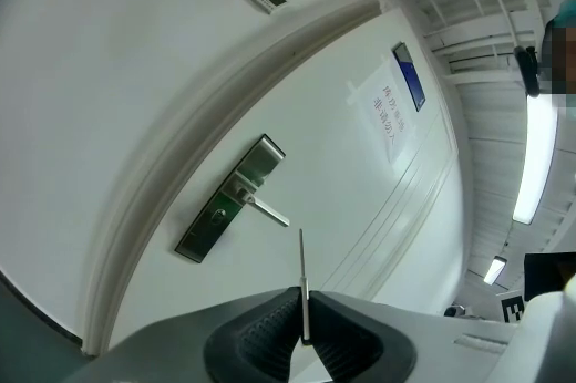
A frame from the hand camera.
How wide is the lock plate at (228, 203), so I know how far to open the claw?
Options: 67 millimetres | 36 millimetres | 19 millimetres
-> 67 millimetres
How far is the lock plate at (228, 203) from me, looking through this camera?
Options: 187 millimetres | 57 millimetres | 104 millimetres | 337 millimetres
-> 337 millimetres
